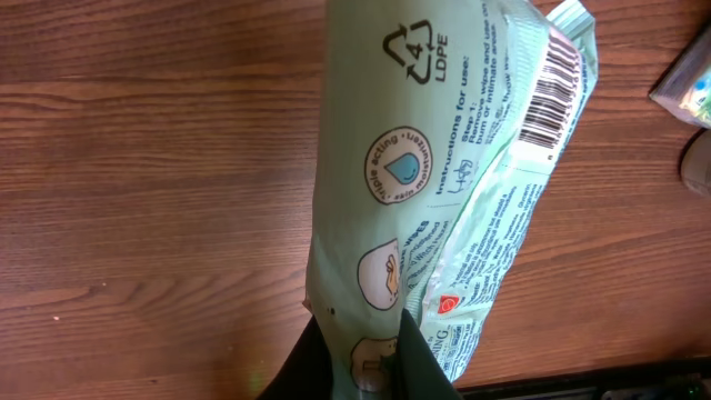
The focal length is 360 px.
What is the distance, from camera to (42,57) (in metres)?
0.212

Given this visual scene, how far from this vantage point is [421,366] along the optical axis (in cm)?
6.4

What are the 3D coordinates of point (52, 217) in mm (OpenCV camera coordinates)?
(-222, 12, 262)

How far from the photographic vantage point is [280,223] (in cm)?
28.6

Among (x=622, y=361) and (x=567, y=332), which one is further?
(x=622, y=361)

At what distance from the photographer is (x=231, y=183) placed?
10.42 inches

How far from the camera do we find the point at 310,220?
0.944ft

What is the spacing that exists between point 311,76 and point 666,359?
537 mm

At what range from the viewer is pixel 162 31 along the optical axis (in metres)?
0.212

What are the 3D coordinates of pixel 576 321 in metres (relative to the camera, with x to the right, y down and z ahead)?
(0.237, 0.130, 0.386)

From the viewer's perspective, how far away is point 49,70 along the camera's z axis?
215 mm

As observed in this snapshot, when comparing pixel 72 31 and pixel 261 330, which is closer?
pixel 72 31

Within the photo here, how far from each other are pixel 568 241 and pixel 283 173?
0.856 feet

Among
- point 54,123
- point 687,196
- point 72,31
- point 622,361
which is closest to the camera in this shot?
point 72,31

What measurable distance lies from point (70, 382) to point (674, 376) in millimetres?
665

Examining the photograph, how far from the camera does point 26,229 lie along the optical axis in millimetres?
264

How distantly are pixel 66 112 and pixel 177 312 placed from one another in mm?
183

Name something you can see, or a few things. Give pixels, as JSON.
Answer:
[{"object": "barcode", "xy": [552, 95]}]
